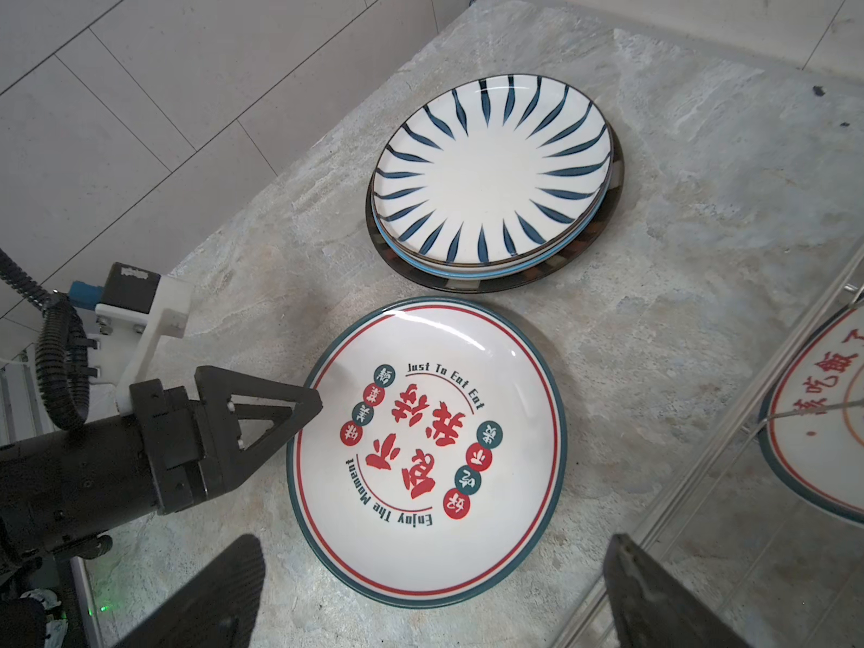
Query: Assuming x increases rightward, does the dish rack located at 816,581 have a larger x-coordinate than the image's centre pixel? Answer in JSON.
Result: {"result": "yes"}
Query: Is the dish rack located at 816,581 more or less of a hazard to an arm working on the right side of the view than to one on the left? Answer in JSON.
Result: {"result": "more"}
